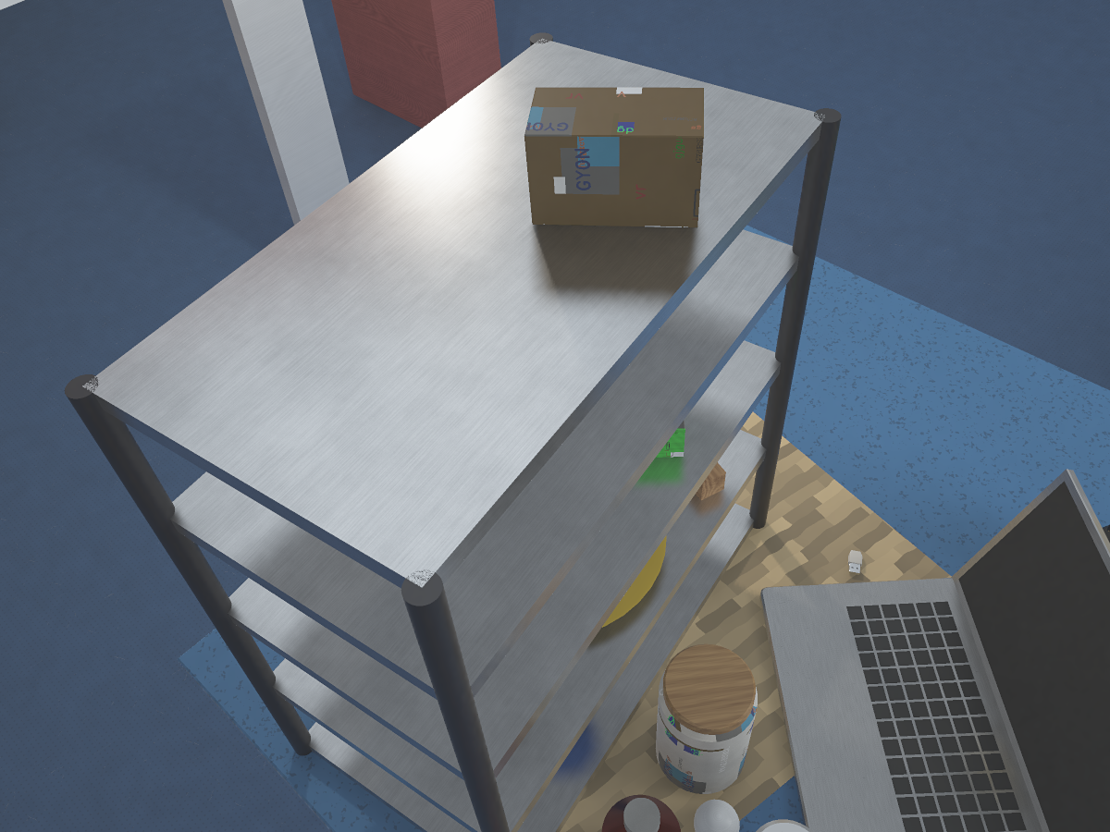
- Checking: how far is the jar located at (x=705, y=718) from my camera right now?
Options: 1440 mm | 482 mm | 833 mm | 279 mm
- 833 mm
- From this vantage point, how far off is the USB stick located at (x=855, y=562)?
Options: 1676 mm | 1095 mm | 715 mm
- 1095 mm
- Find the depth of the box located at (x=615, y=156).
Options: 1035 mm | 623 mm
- 623 mm
